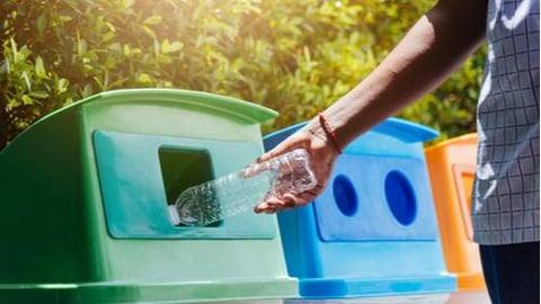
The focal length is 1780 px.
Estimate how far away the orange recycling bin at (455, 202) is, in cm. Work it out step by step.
Edge pixels: (451, 138), (459, 290)
Actual size: about 31.0 cm
Size in pixels = sqrt((459 - 451)^2 + (290 - 138)^2) = 152 px
Distance from the camera = focal length * actual size / size in pixels = 1780 * 31.0 / 152 = 363.0 cm
